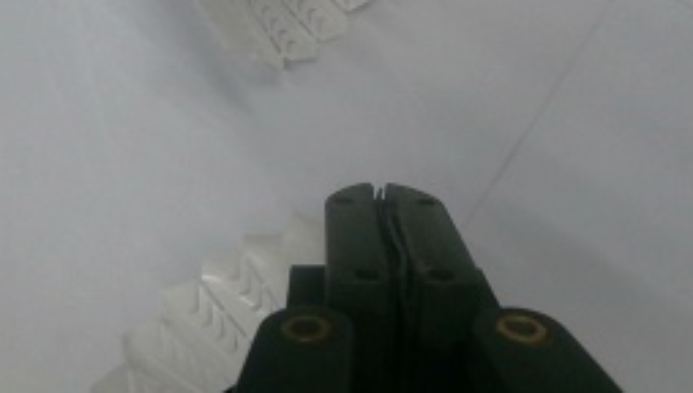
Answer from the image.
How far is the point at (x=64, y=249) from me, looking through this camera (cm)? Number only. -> 17.1
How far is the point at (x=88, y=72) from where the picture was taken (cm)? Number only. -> 18.3
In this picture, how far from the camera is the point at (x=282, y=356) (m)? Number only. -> 0.068
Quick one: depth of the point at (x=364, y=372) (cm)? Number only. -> 8.0
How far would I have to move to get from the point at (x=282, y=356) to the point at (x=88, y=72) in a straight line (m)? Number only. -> 0.148
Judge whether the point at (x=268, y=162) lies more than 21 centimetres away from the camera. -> No
